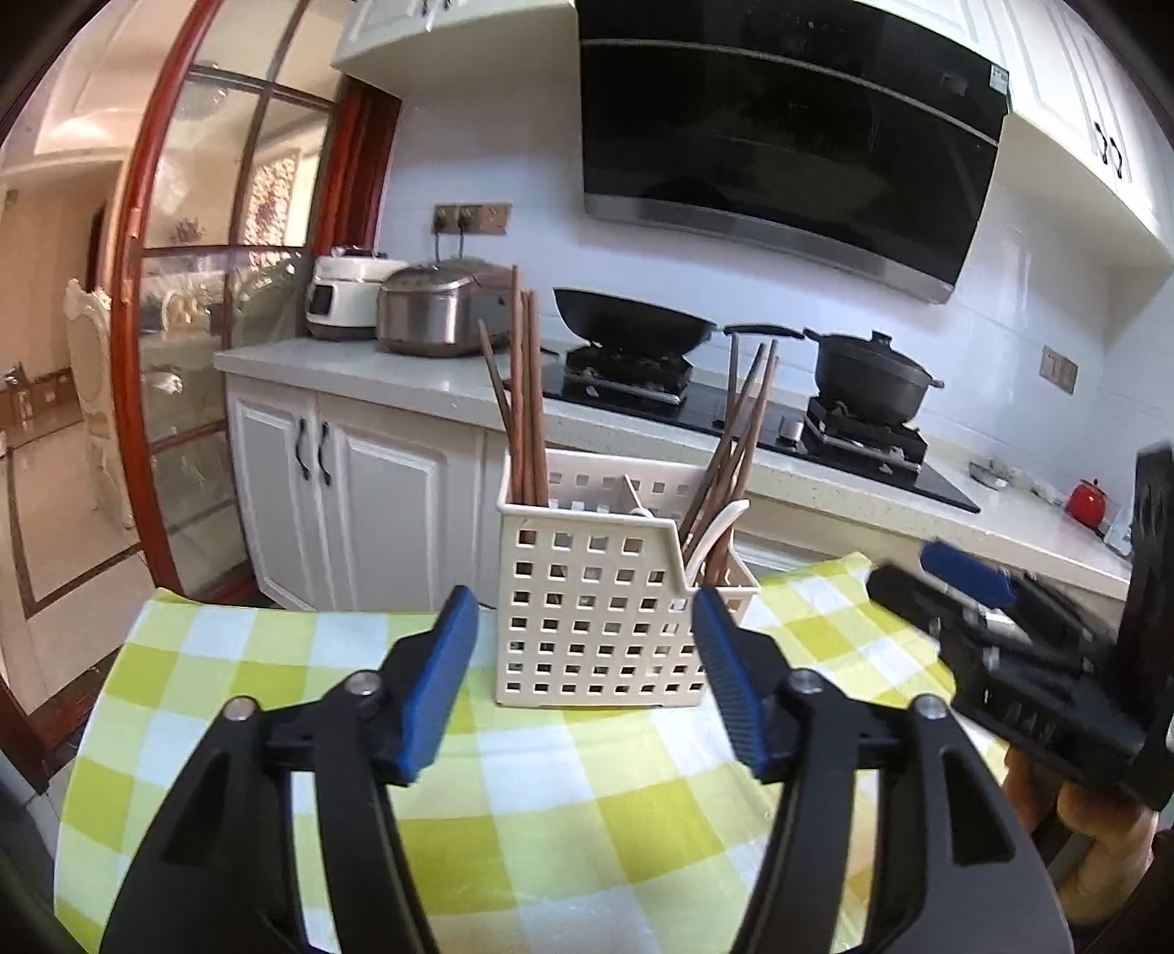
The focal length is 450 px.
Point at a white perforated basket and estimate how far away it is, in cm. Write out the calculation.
Position in the image: (593, 594)
Edge pixels: (500, 578), (684, 578)
Size in pixels = 684 − 500 = 184 px
Actual size ≈ 9.4 cm
Depth = focal length × actual size / size in pixels = 450 × 9.4 / 184 = 23.0 cm
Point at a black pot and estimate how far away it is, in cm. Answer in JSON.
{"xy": [882, 385], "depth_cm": 62.4}
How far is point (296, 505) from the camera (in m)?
0.850
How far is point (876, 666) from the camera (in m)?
0.325
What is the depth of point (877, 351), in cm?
62.3
